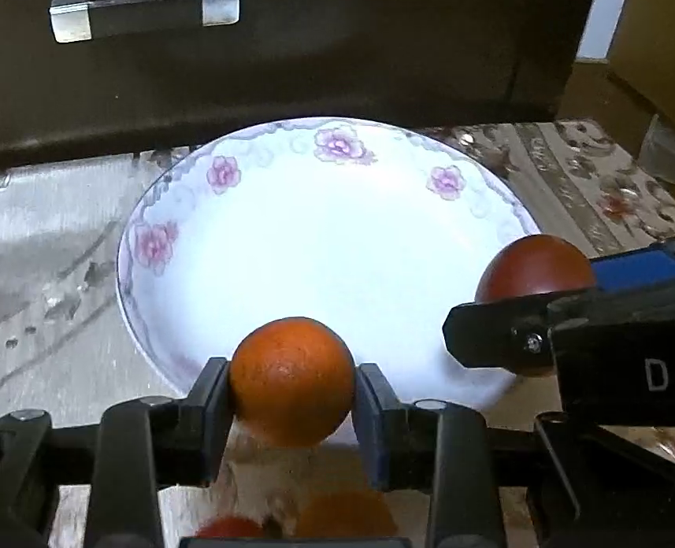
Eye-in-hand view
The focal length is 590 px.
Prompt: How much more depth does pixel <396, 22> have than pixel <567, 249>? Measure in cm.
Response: about 13.8 centimetres

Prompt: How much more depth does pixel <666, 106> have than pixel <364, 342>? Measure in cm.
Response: about 51.9 centimetres

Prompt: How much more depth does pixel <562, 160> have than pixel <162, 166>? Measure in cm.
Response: about 5.1 centimetres

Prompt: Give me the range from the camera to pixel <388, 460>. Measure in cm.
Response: about 10.4 centimetres

